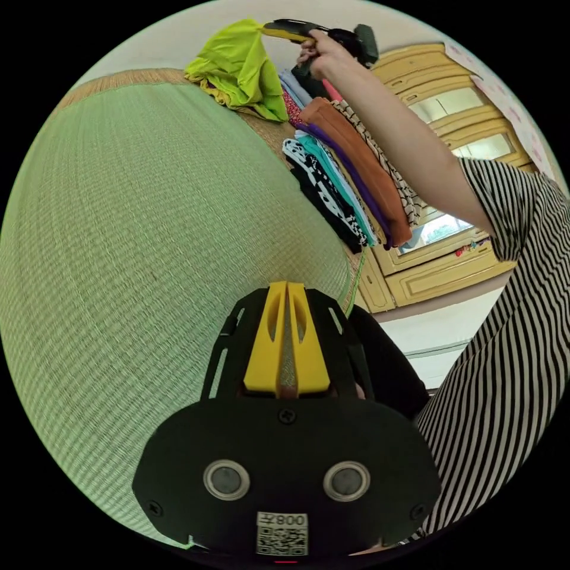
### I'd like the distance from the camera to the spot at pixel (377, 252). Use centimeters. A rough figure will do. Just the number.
138

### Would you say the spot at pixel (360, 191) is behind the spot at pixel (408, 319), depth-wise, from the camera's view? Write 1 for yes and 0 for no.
0

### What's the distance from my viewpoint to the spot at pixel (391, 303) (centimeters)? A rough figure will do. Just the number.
160

